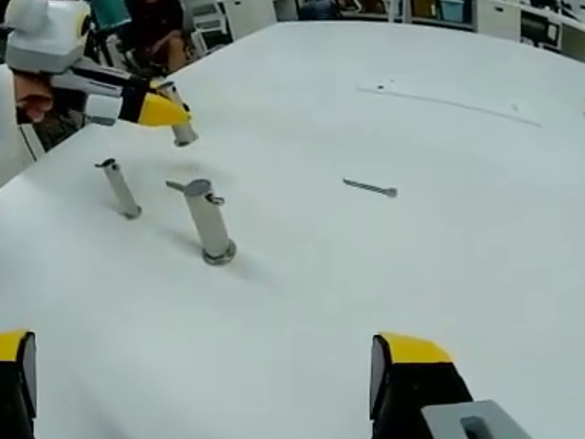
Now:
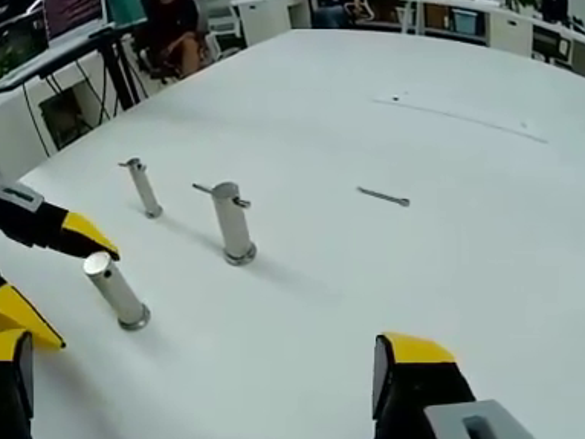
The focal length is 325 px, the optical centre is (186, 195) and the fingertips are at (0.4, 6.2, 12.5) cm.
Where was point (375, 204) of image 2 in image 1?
[361, 196]
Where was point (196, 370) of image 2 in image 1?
[176, 373]
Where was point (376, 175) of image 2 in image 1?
[362, 165]
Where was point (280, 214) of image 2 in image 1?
[261, 210]
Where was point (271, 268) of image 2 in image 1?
[251, 266]
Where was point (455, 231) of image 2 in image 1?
[447, 221]
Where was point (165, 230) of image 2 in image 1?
[143, 230]
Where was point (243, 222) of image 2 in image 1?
[220, 220]
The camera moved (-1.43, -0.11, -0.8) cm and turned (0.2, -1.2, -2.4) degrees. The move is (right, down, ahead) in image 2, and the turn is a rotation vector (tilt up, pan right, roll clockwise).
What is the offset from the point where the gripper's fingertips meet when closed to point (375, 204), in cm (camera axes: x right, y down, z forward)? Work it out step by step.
Match in image 1: (361, 196)
Lens distortion: too large to triangulate
Estimated depth ≈ 25.4 cm
Right of the camera ≈ 16.8 cm
Down from the camera ≈ 0.8 cm
From the fingertips = (right, down, depth) - fingertips = (16.8, 0.8, 25.4) - (0.4, 6.2, 12.5) = (16.4, -5.4, 12.9) cm
Between the fingers? no
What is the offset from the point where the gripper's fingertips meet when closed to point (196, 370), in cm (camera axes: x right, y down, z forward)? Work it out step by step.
Match in image 1: (176, 373)
Lens distortion: too large to triangulate
Estimated depth ≈ 18.4 cm
Right of the camera ≈ 0.6 cm
Down from the camera ≈ 11.1 cm
From the fingertips = (right, down, depth) - fingertips = (0.6, 11.1, 18.4) - (0.4, 6.2, 12.5) = (0.2, 4.9, 5.9) cm
Between the fingers? no
